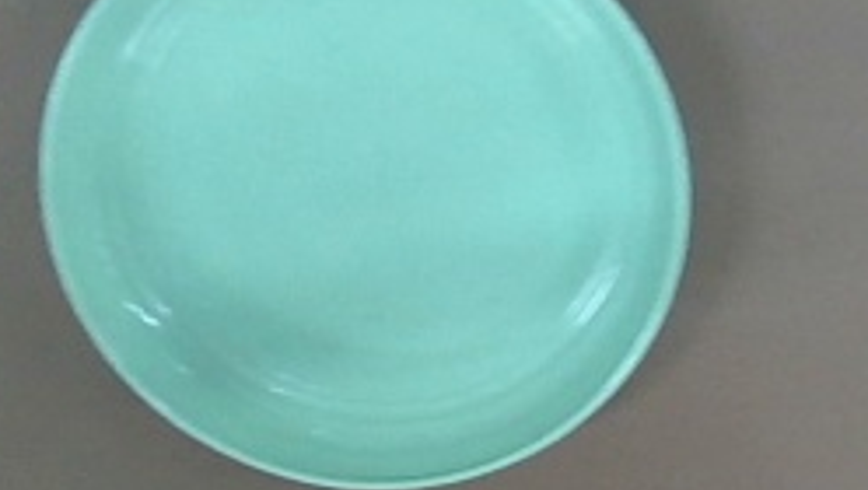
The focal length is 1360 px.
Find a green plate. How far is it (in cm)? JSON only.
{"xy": [365, 162], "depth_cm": 43.7}
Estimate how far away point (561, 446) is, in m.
0.47
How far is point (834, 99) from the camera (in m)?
0.43
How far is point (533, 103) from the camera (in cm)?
43.1
